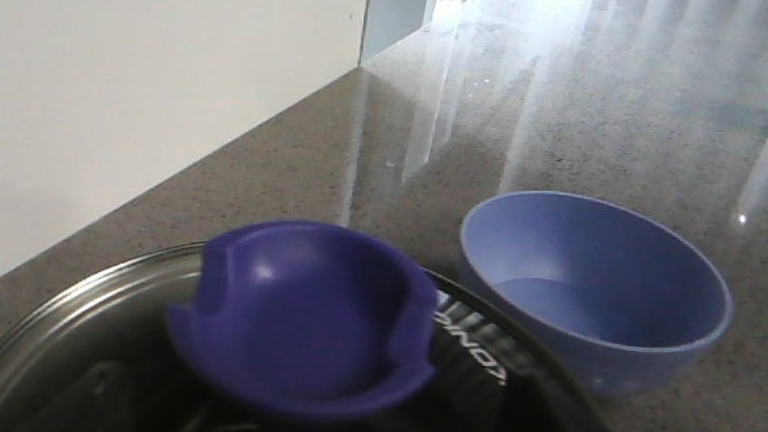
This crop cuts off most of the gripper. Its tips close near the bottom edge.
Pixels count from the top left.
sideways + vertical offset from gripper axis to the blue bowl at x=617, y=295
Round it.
Right: 8 in, down: 5 in.
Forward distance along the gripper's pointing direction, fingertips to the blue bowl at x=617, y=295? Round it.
~12 in.
